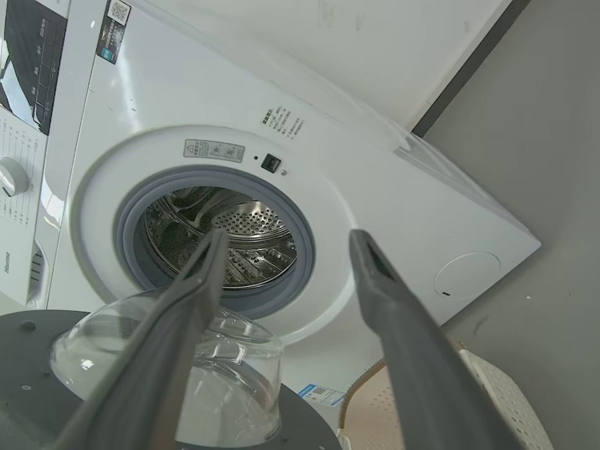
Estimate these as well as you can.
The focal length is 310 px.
Of the spot at pixel (240, 293) and the spot at pixel (133, 374), nearest the camera position is the spot at pixel (133, 374).
Along the camera's viewing axis, the spot at pixel (571, 279) is 49 centimeters out.
The direct distance between the spot at pixel (13, 174) and the spot at pixel (240, 293) works out to 45 centimeters.
